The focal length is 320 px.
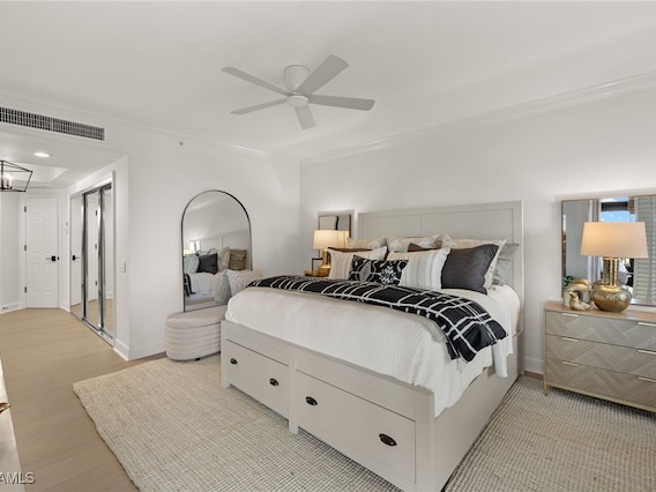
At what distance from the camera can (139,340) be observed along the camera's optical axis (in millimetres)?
3545

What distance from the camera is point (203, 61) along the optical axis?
2369 millimetres

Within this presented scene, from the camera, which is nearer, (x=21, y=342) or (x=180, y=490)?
(x=180, y=490)

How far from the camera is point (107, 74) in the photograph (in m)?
2.52

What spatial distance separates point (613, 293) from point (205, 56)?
3.53m

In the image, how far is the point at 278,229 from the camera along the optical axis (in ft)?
16.6

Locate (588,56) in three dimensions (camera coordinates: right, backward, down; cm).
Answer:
(188, -235, -137)

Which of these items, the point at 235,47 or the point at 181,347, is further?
the point at 181,347

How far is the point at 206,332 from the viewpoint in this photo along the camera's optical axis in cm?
355

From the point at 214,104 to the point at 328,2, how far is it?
1728 mm

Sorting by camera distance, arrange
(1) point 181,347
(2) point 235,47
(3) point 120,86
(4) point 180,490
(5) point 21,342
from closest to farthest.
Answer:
(4) point 180,490
(2) point 235,47
(3) point 120,86
(1) point 181,347
(5) point 21,342

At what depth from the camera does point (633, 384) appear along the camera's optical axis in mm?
2337

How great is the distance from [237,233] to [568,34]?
3.88 meters

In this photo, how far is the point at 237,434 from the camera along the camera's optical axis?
2.18 meters

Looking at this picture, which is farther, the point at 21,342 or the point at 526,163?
the point at 21,342

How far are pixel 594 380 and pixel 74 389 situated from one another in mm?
4266

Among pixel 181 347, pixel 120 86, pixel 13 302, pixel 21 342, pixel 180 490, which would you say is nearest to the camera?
pixel 180 490

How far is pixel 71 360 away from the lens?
3.46m

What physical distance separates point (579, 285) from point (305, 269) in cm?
356

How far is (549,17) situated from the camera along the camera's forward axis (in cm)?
194

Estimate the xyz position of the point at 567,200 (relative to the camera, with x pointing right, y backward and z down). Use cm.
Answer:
(216, -294, -41)

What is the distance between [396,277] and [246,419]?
1605mm

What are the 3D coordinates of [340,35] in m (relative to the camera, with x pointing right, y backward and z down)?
(0.08, -2.07, -1.35)
